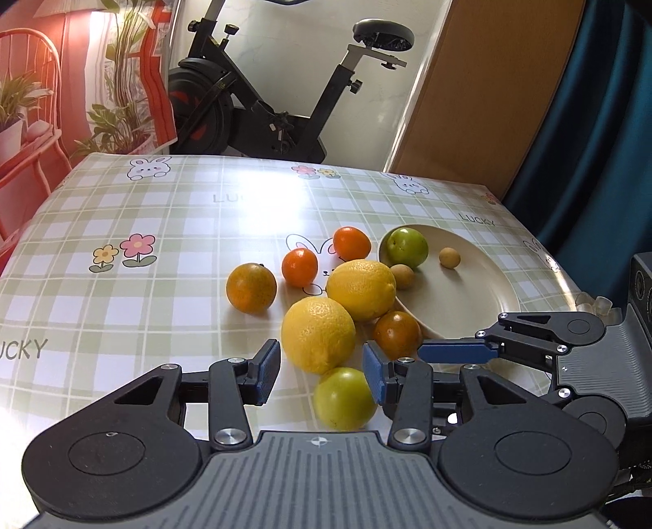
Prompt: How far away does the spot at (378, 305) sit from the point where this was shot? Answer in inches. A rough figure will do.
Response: ~10 in.

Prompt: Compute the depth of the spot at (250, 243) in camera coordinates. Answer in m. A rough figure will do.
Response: ~0.33 m.

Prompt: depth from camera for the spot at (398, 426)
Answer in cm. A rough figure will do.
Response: ~6 cm.

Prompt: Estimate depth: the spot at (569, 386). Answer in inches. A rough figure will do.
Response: ~4 in.

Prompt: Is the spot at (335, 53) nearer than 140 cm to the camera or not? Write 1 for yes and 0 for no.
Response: 1

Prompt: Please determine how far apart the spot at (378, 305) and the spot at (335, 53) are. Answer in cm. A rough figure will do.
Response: ~124 cm.

